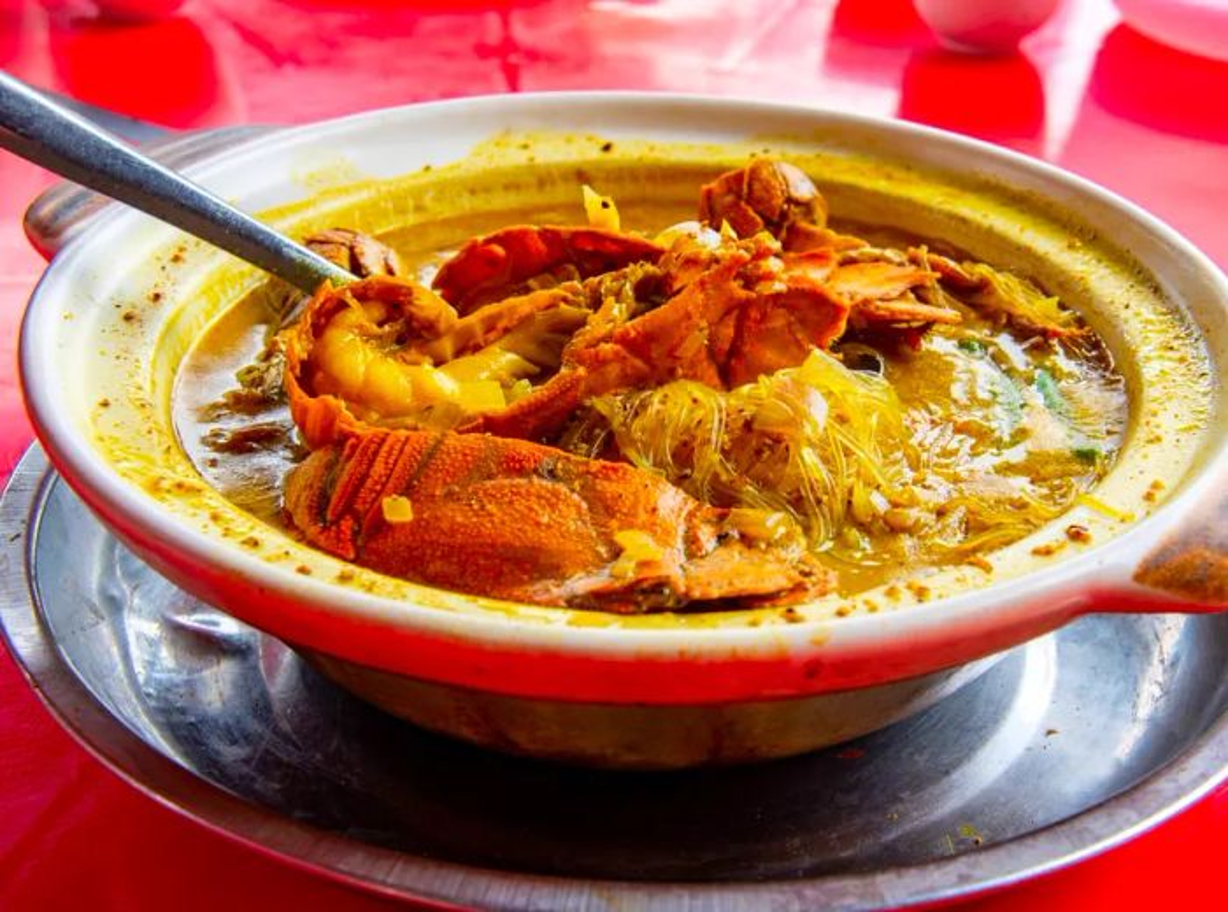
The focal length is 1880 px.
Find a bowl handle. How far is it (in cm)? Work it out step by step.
Pixel: (86, 204)
Endpoints: (27, 234), (272, 127)
Size in the image = sqrt((272 - 27)^2 + (234 - 127)^2) = 267 px
Real size: about 5.8 cm
Depth = focal length * real size / size in the image = 1880 * 5.8 / 267 = 40.8 cm
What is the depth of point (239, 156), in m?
0.442
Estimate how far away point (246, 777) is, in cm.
33.8
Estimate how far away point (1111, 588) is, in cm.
30.4
